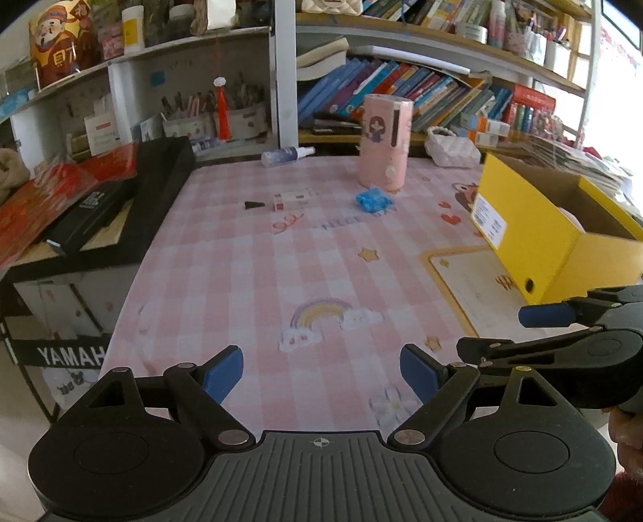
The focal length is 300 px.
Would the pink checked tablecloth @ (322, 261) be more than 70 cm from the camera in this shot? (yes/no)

No

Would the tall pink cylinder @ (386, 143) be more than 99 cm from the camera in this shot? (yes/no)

No

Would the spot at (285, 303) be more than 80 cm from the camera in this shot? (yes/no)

No

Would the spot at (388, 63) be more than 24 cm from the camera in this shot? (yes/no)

Yes

